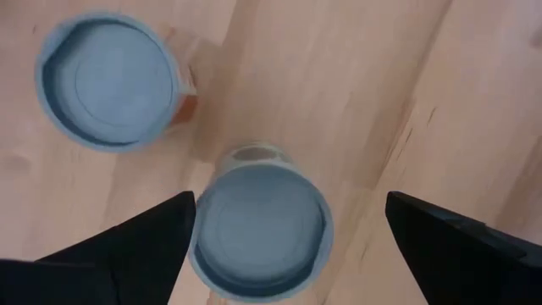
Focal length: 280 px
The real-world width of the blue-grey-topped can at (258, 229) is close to 64 millimeters.
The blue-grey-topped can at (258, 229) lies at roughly 126 millimeters from the camera.
